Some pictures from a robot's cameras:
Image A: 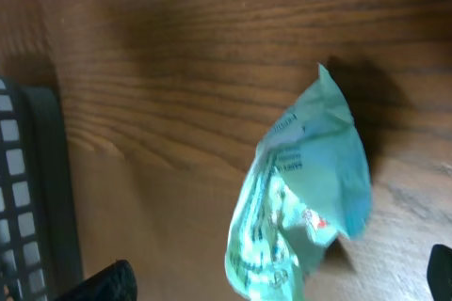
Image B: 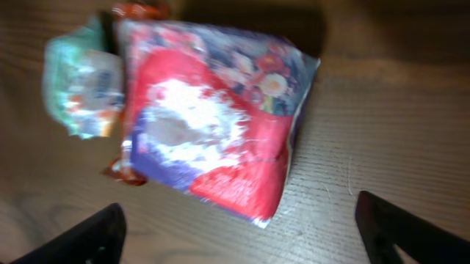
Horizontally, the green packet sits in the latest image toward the left.
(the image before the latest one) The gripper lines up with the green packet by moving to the right.
